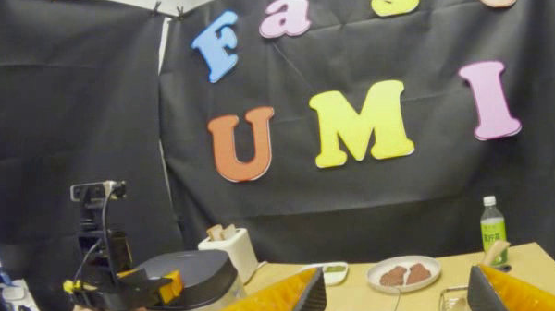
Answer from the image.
Q: What depth does the camera see the cooker at (x=197, y=279) at?
(A) 476 millimeters
(B) 244 millimeters
(C) 928 millimeters
A: A
Q: Can you measure the cooker at (x=197, y=279) to pixel (x=335, y=183)?
(A) 652 millimeters
(B) 1346 millimeters
(C) 316 millimeters
A: A
Q: Could you check which is nearer to the camera, pixel (x=335, y=183) or pixel (x=259, y=13)?
(A) pixel (x=259, y=13)
(B) pixel (x=335, y=183)
A: B
